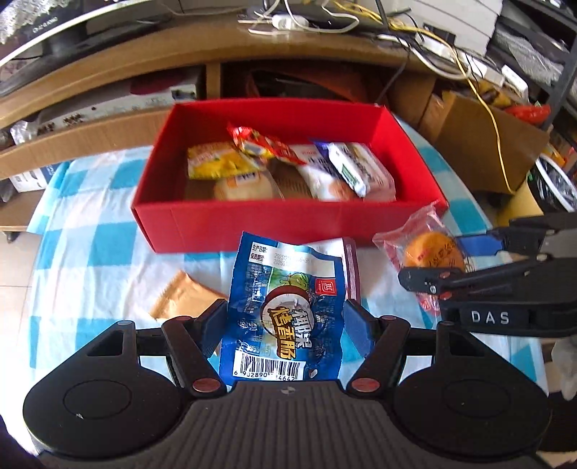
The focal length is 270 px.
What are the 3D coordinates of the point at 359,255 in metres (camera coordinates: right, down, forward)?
(0.070, 0.013, 0.260)

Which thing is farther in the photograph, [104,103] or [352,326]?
[104,103]

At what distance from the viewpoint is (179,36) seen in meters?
0.308

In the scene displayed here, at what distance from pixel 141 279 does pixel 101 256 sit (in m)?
0.058

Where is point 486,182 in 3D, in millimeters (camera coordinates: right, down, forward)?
(500, -153, 533)

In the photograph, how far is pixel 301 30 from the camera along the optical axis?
34.0 centimetres

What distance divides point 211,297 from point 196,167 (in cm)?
12.0

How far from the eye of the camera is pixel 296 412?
51mm

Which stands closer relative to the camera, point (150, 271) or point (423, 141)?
point (150, 271)

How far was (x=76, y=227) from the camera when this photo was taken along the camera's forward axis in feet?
0.791

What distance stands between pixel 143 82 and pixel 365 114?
1.106 ft

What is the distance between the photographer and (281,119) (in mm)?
321

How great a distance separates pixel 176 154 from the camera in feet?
0.913

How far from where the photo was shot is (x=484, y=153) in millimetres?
455

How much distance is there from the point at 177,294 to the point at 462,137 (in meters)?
0.545

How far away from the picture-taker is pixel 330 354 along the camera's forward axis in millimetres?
135

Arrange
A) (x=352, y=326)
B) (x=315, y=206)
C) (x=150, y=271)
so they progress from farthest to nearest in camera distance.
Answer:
(x=150, y=271), (x=315, y=206), (x=352, y=326)

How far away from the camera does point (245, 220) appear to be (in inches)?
8.30

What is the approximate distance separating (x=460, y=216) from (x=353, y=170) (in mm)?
176

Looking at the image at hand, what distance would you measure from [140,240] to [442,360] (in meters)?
0.267

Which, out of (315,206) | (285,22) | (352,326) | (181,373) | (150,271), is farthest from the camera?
(285,22)

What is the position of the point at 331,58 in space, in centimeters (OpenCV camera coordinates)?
(6.3, -27.0, 32.5)

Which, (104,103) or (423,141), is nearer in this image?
(104,103)
